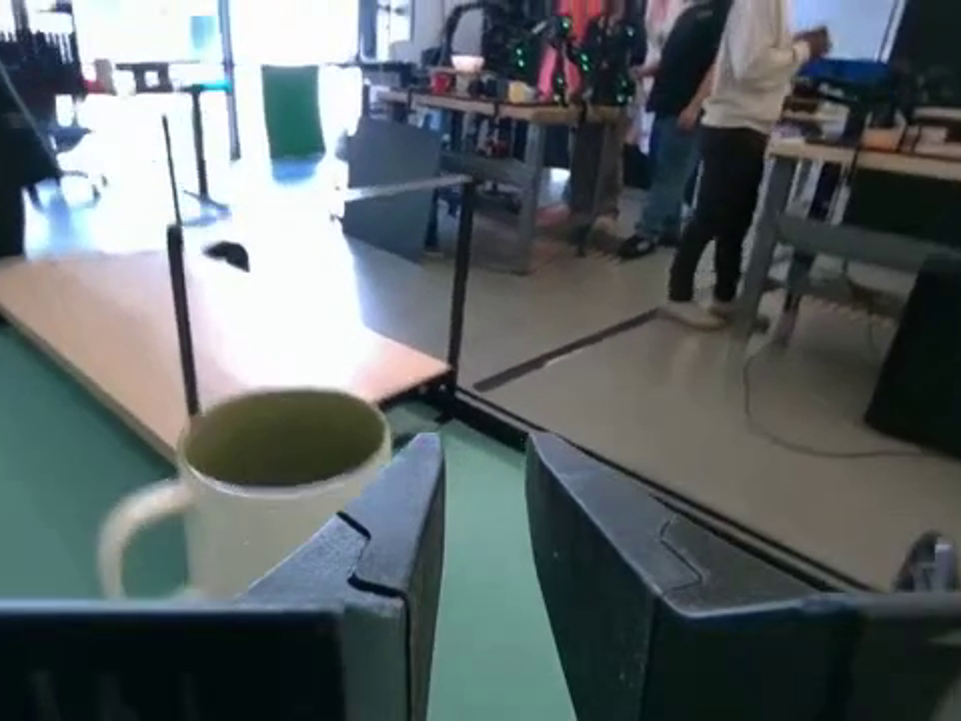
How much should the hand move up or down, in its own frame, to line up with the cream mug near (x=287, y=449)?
Down 10.3 cm
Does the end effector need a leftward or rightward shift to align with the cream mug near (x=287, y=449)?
Left
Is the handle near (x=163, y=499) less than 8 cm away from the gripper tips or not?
No
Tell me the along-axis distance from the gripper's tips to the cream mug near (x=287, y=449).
20.0 cm
